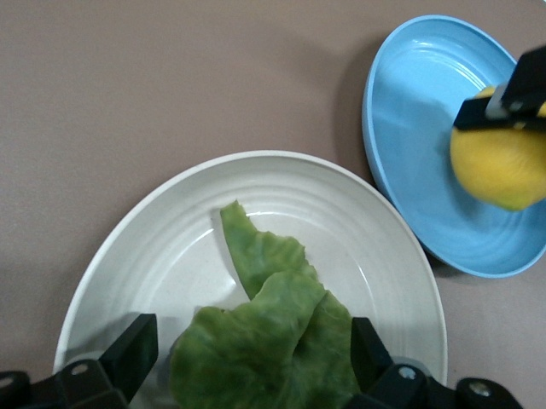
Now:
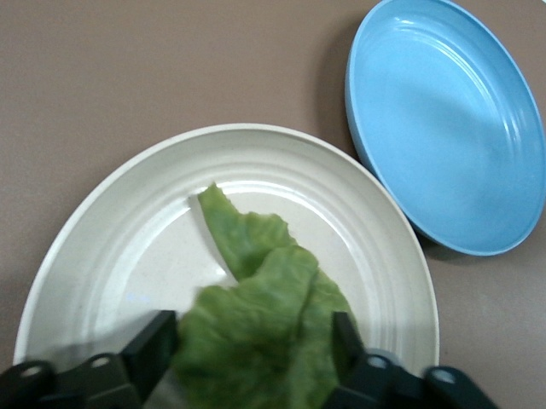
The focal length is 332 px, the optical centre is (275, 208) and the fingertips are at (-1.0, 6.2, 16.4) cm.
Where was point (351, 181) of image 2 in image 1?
[366, 204]
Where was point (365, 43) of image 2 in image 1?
[384, 65]
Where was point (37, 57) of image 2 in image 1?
[73, 85]
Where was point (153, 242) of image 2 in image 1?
[177, 261]
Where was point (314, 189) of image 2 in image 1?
[330, 212]
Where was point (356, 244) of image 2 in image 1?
[368, 265]
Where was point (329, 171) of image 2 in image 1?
[345, 195]
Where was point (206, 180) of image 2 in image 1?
[229, 201]
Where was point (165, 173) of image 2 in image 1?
[190, 196]
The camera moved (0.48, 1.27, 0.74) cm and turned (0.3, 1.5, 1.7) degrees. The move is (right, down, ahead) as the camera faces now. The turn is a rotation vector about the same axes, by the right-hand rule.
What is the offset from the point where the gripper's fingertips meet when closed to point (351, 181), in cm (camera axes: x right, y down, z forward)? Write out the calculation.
Same point in image 1: (366, 204)
Lens distortion: small
Without the rotation = (366, 204) rotated by (-0.3, -1.5, -1.7) degrees = (357, 203)
Disparity in y = 203 - 181 = 22 px
Pixels from centre = 203 - 208 = -5 px
Depth = (focal length * move down - pixels from centre * move ahead) / disparity = (332 * 1.27 - (-5) * 0.74) / 22 = (421.64 - (-3.7)) / 22 = 425.34 / 22 = 19.3 cm
Right of the camera = (x - centre x) * depth / focal length = (351 - 275) * 19.3 / 332 = 4.4 cm
Down from the camera = (y - centre y) * depth / focal length = (181 - 208) * 19.3 / 332 = -1.6 cm
From the fingertips = (right, down, depth) - fingertips = (4.4, -1.6, 19.3) - (-1.0, 6.2, 16.4) = (5.4, -7.8, 2.9) cm
Would closing now pinch that exact spot? no
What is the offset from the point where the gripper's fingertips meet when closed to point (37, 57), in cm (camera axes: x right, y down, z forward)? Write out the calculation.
Same point in image 1: (73, 85)
Lens distortion: small
Without the rotation = (73, 85) rotated by (-0.3, -1.5, -1.7) degrees = (58, 91)
Disparity in y = 91 - 57 = 34 px
Pixels from centre = 91 - 208 = -117 px
Depth = (focal length * move down - pixels from centre * move ahead) / disparity = (332 * 1.27 - (-117) * 0.74) / 34 = (421.64 - (-86.58)) / 34 = 508.22 / 34 = 14.9 cm
Right of the camera: about -10.8 cm
Down from the camera: about -6.9 cm
From the fingertips = (right, down, depth) - fingertips = (-10.8, -6.9, 14.9) - (-1.0, 6.2, 16.4) = (-9.8, -13.1, -1.5) cm
Would closing now pinch that exact spot? no
